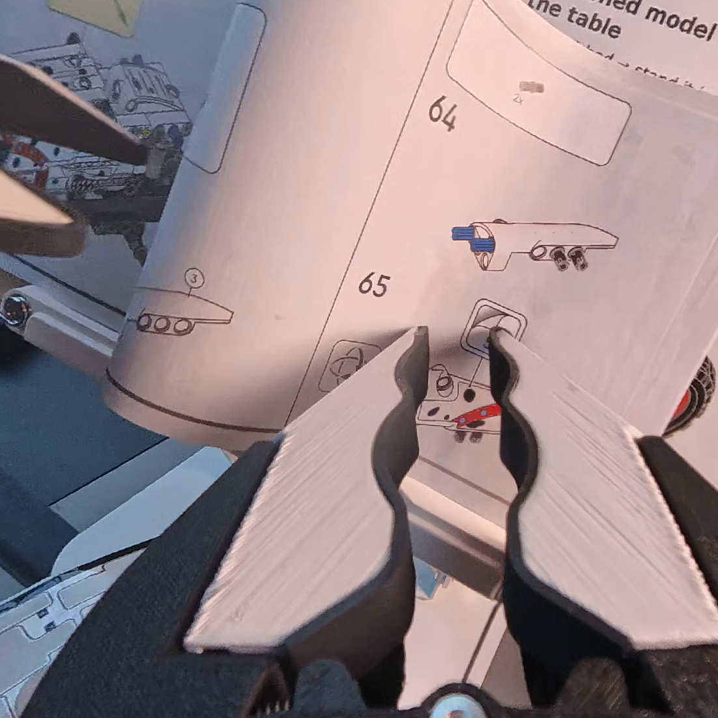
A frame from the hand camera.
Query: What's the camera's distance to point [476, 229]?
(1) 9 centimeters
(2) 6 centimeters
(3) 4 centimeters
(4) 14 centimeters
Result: 4
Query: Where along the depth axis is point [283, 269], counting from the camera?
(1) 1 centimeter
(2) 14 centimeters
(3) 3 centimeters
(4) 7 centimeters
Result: 2
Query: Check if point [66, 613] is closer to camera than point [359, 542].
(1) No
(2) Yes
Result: 1
